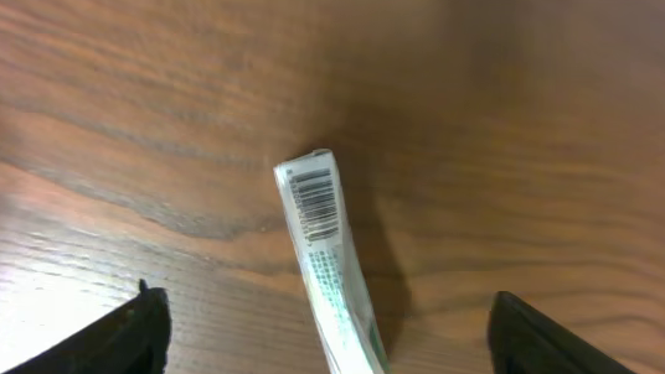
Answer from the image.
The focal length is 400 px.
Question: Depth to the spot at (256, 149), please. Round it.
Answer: 20 centimeters

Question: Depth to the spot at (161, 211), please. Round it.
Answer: 19 centimeters

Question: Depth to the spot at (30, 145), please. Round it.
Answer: 18 centimeters

